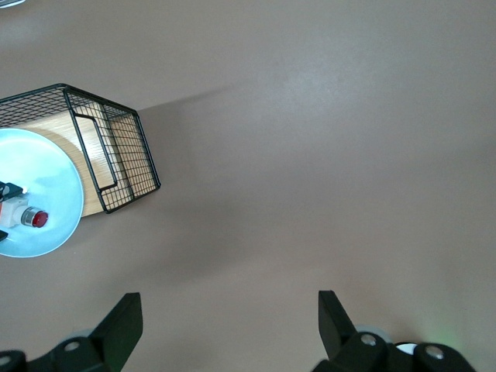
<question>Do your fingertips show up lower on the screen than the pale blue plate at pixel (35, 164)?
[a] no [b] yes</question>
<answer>b</answer>
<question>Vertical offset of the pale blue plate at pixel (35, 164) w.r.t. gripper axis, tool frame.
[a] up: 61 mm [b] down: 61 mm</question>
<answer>a</answer>
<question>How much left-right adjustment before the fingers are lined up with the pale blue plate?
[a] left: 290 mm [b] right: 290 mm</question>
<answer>a</answer>
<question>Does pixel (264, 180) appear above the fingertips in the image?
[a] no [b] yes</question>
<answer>b</answer>
